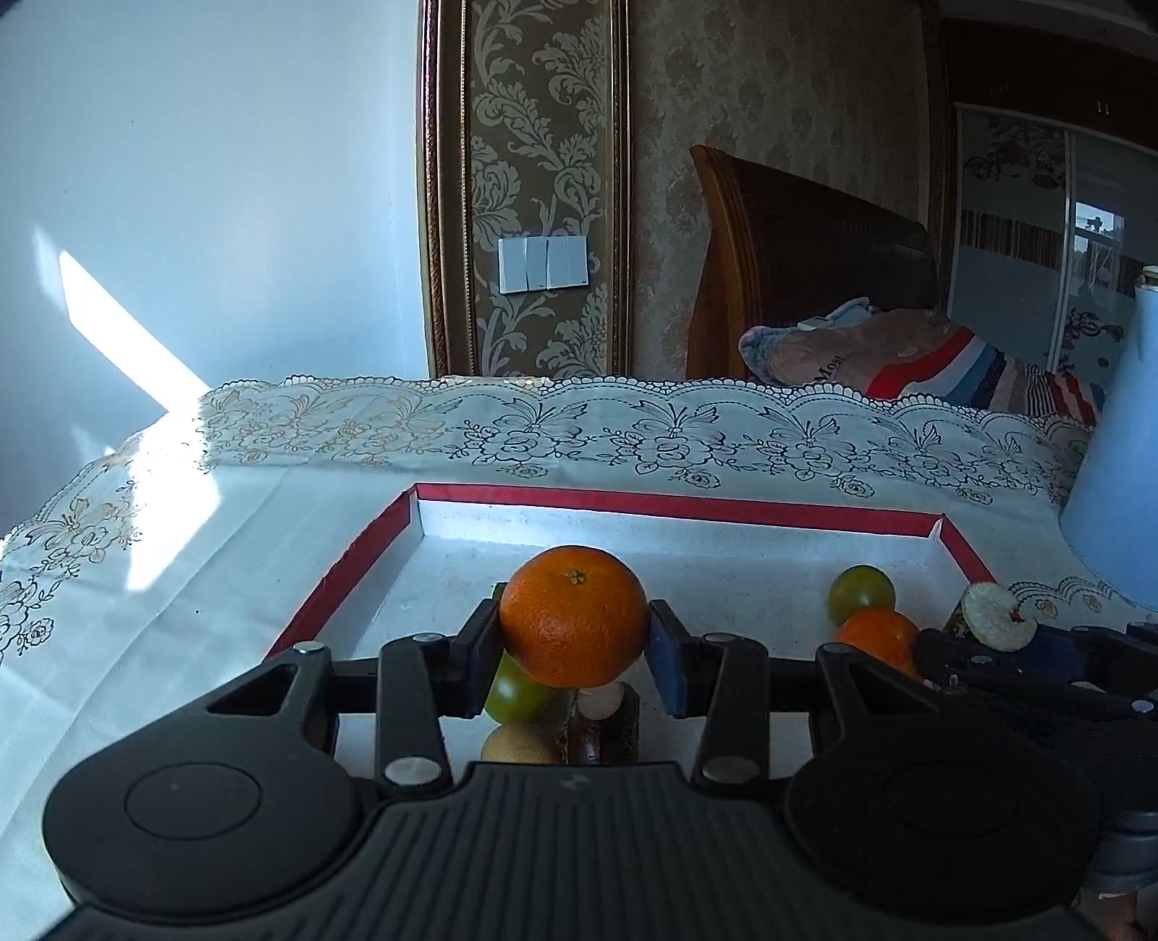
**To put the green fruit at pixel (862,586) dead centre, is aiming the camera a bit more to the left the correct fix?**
no

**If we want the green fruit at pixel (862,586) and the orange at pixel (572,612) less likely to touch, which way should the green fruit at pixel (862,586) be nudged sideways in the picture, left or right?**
right

